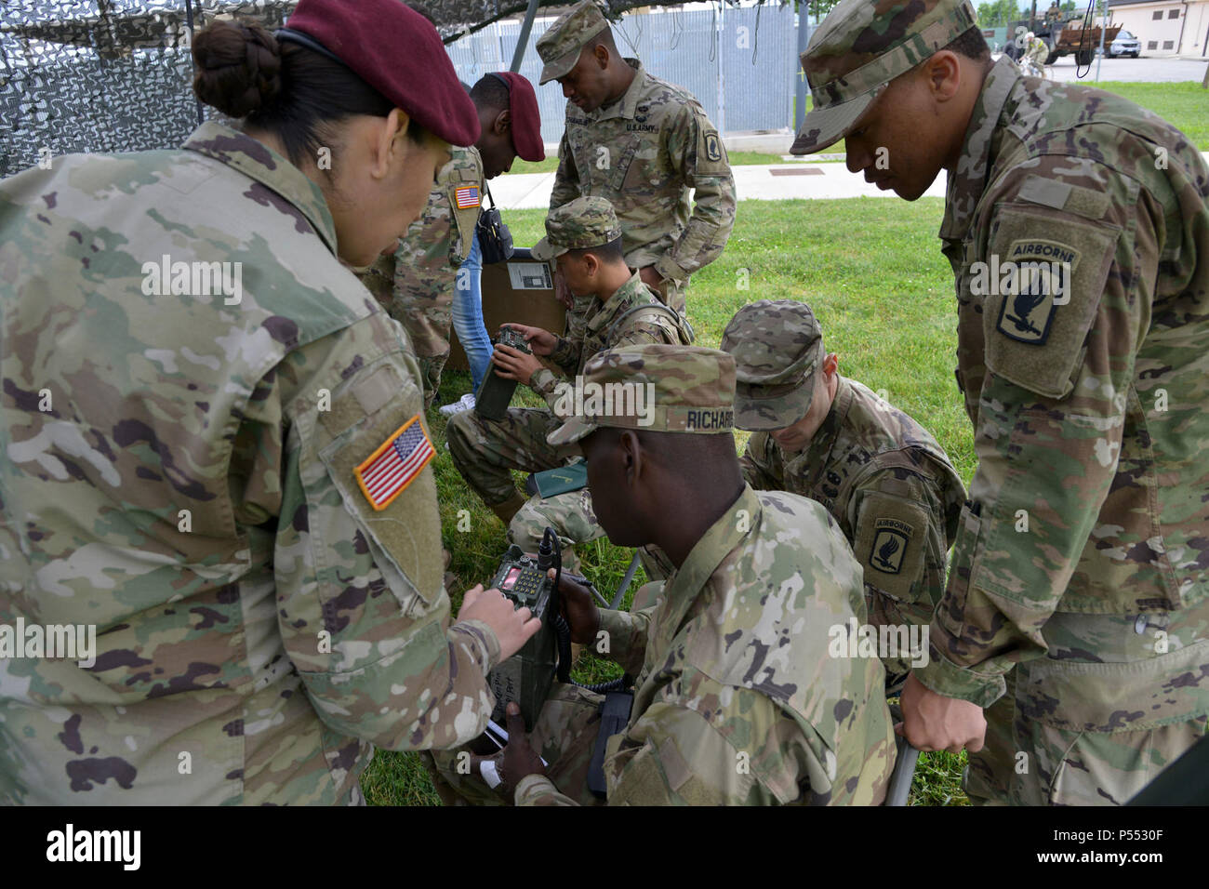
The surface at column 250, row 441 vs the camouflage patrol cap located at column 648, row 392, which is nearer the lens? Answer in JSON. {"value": "surface at column 250, row 441"}
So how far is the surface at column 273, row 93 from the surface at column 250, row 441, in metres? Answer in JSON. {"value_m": 0.39}
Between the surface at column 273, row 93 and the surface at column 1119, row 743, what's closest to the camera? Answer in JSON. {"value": "surface at column 273, row 93"}
